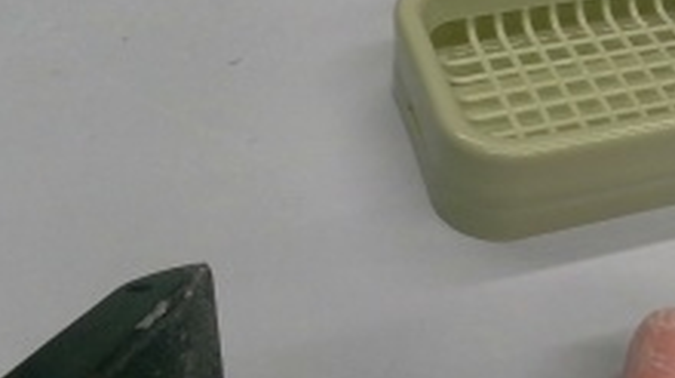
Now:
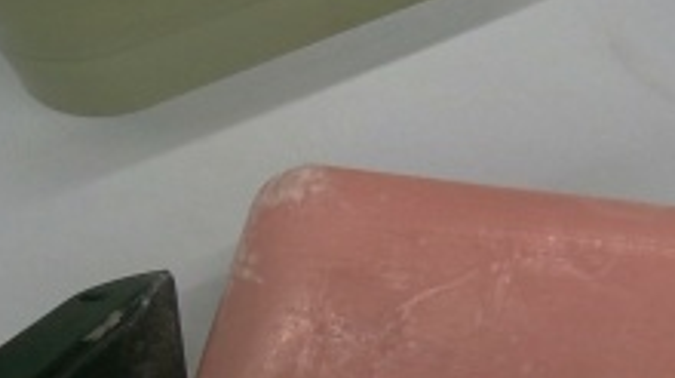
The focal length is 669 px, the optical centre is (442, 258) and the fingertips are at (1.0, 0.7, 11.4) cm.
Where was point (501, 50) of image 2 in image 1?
out of view
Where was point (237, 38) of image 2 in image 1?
[586, 208]
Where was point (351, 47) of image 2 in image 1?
[649, 223]
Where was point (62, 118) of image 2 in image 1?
[463, 237]
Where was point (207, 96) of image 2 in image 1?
[555, 240]
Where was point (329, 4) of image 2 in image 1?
[645, 195]
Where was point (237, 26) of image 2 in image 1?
[590, 201]
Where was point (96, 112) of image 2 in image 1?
[489, 238]
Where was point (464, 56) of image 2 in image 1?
out of view
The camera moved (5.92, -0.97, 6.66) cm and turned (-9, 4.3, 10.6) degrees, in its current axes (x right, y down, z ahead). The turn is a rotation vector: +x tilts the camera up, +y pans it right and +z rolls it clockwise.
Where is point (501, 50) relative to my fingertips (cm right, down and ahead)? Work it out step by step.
In image 1: out of view, so can't triangulate
Estimated depth ≈ 13.1 cm
Right of the camera = (x − centre x) × depth / focal length = (501 − 442) × 13.1 / 669 = 1.2 cm
Down from the camera = (y − centre y) × depth / focal length = (50 − 258) × 13.1 / 669 = -4.1 cm
From the fingertips = (right, down, depth) − fingertips = (1.2, -4.1, 13.1) − (1.0, 0.7, 11.4) = (0.2, -4.8, 1.7) cm
Between the fingers? no
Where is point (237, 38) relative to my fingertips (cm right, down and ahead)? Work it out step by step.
In image 1: (586, 208)
Lens distortion: small
Without the rotation = (586, 208) rotated by (9, -4.3, -10.6) degrees = (516, 80)
Parallax in x = 516 − 237 = 279 px
Pixels from centre = 516 − 442 = 74 px
Depth = (focal length × move right − pixels from centre × move ahead) / parallax = (669 × 5.92 − 74 × 6.66) / 279 = (3960.48 − 492.84) / 279 = 3467.64 / 279 = 12.4 cm
Right of the camera = (x − centre x) × depth / focal length = (237 − 442) × 12.4 / 669 = -3.8 cm
Down from the camera = (y − centre y) × depth / focal length = (38 − 258) × 12.4 / 669 = -4.1 cm
From the fingertips = (right, down, depth) − fingertips = (-3.8, -4.1, 12.4) − (1.0, 0.7, 11.4) = (-4.8, -4.8, 1.0) cm
Between the fingers? no
